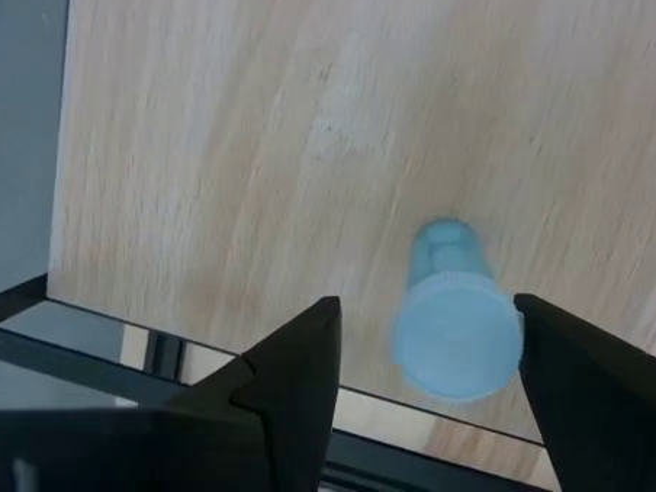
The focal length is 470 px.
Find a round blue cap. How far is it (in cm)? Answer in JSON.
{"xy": [454, 325], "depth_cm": 9.1}
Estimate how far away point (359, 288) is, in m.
0.16
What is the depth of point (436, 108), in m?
0.14
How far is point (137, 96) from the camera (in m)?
0.15
